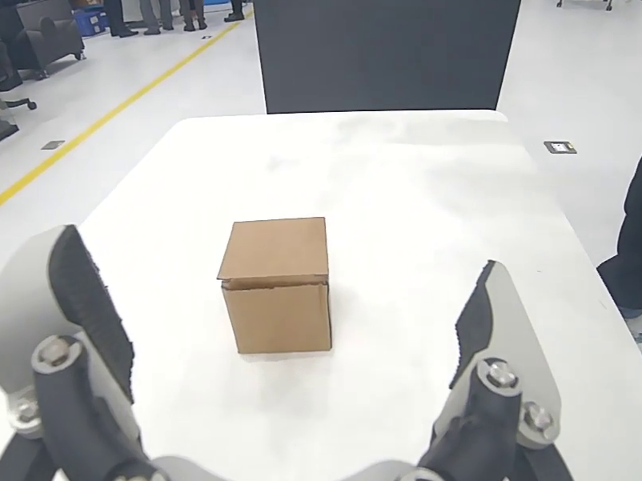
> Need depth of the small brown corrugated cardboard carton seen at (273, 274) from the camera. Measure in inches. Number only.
11
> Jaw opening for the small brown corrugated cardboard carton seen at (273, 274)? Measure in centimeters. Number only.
8
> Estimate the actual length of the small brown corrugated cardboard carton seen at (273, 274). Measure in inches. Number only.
4
